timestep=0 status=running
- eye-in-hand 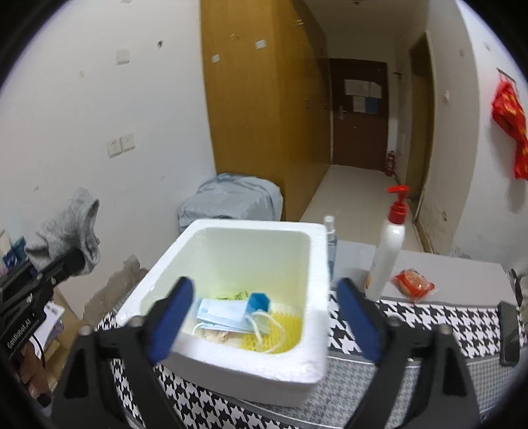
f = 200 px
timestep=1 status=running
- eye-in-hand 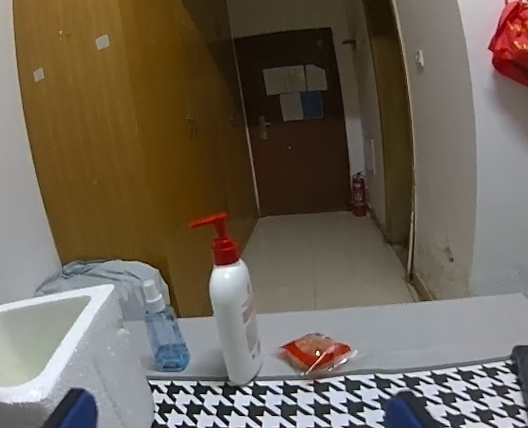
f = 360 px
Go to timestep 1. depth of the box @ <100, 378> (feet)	0.8
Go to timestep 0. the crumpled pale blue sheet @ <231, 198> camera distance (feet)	4.2
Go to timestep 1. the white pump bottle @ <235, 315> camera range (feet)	1.2
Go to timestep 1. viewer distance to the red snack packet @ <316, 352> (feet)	1.3
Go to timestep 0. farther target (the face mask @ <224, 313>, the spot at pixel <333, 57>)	spot at pixel <333, 57>
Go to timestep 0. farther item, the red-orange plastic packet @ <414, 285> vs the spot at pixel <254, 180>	spot at pixel <254, 180>
